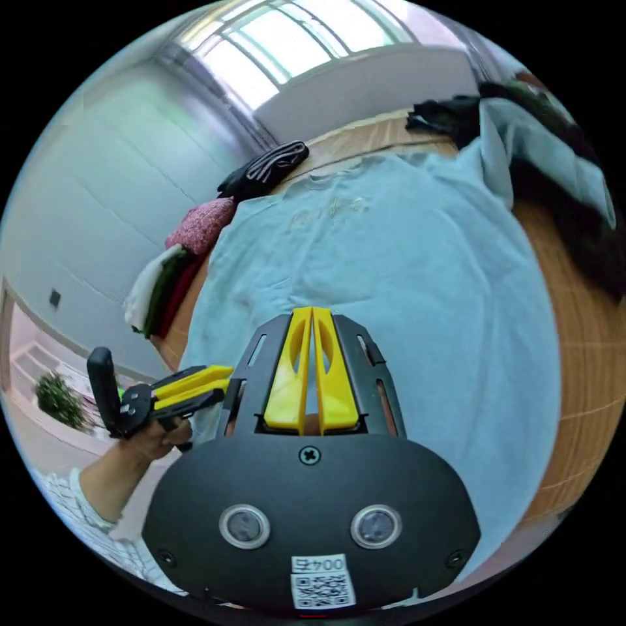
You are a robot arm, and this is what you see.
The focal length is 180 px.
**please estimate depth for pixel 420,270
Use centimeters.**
Pixel 420,270 sits about 20.7 centimeters away.

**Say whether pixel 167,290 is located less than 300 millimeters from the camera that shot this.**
no

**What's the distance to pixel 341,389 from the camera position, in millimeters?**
I'd estimate 71 millimeters.

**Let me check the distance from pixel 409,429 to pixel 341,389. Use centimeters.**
Estimated: 12.8 centimeters.

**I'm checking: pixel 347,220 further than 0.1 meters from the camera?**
yes

